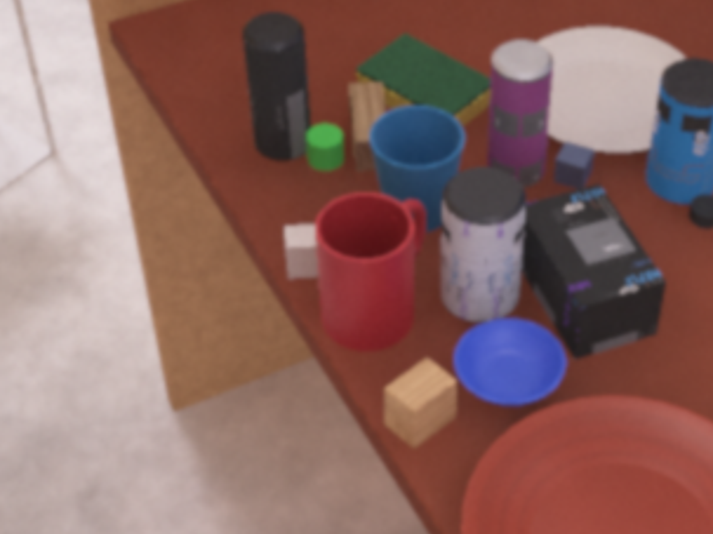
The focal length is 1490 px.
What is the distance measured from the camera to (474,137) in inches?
55.25

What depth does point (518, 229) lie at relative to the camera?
1178 mm

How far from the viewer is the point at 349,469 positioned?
1.910 meters

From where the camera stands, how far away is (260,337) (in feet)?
6.443

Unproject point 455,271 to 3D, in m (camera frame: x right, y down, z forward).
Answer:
(0.080, 0.004, 1.206)

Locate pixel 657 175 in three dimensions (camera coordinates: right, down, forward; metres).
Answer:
(0.270, -0.083, 1.322)

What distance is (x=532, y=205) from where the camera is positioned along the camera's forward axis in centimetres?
124.3

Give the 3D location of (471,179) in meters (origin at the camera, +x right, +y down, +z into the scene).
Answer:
(0.092, -0.069, 1.184)

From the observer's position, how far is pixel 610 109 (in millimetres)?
1421

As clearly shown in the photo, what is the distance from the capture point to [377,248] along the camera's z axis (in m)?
1.240

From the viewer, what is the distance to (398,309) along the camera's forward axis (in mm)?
1201

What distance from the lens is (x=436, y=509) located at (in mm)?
1113
